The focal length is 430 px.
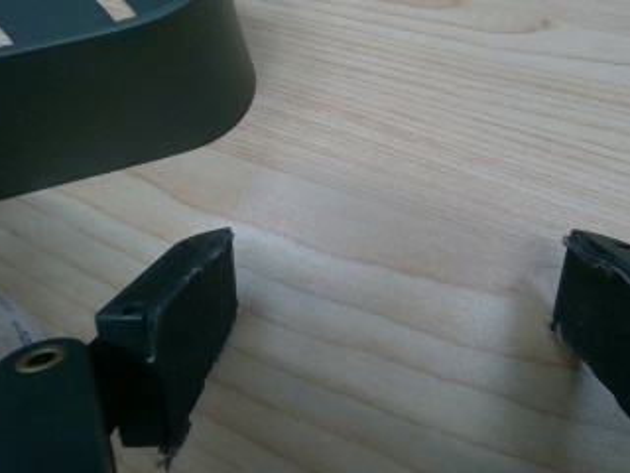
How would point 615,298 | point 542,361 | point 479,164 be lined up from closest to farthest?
point 615,298 < point 542,361 < point 479,164

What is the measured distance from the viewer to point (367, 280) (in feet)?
0.347

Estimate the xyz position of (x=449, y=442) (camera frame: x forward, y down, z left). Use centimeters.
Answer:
(8.7, 4.3, -2.8)

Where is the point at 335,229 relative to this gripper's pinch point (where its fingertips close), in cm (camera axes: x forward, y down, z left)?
(0.2, -0.8, 1.3)

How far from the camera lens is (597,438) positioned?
0.277 ft

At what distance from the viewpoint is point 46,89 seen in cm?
10.2

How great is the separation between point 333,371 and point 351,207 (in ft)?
0.142

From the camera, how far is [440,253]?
0.107 metres

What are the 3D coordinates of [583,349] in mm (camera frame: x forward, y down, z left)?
(76, 22, -51)

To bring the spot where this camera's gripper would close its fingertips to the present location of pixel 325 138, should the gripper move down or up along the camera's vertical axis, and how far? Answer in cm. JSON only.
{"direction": "up", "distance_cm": 3.5}

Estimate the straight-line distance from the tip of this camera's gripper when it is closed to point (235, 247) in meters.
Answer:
0.040

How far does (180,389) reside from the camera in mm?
69

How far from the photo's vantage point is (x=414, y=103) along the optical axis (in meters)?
0.132

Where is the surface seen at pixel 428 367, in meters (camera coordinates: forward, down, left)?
(0.095, 0.030, -0.026)

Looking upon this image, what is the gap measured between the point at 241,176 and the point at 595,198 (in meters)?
0.099

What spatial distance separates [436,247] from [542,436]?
0.048 m

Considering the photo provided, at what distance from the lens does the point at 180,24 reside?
3.94 inches

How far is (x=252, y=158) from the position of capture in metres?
0.127

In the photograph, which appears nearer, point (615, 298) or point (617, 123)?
point (615, 298)

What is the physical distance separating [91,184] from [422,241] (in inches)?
3.70

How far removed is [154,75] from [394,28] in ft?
0.283

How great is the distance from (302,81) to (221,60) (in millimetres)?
32

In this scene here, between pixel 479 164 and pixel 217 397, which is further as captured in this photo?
pixel 479 164

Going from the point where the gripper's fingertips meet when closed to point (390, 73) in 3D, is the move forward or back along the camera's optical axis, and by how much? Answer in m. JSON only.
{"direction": "forward", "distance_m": 0.027}

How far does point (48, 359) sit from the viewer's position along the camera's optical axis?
6.2cm

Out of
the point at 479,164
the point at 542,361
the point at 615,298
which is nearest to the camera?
the point at 615,298
